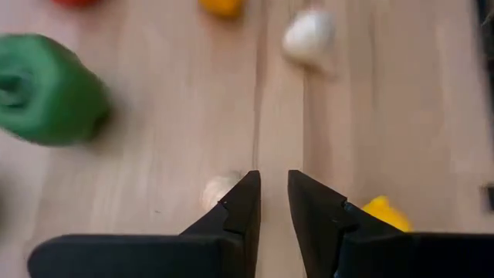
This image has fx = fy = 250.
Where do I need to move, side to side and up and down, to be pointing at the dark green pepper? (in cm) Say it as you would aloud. Left by fourteen centimetres / up by two centimetres
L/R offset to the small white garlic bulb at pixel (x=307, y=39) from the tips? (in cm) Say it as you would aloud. Right by four centimetres
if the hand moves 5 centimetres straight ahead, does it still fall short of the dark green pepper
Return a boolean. True
